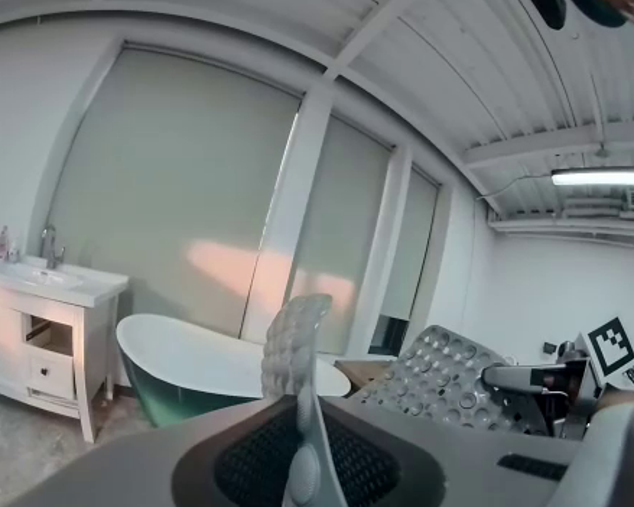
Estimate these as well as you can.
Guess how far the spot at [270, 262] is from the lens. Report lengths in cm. 146.6 centimeters
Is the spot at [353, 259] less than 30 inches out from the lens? No
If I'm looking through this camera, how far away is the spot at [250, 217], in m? 1.543 meters
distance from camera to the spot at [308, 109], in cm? 160.2 centimeters
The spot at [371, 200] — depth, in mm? 2068 millimeters
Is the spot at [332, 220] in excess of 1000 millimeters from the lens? Yes
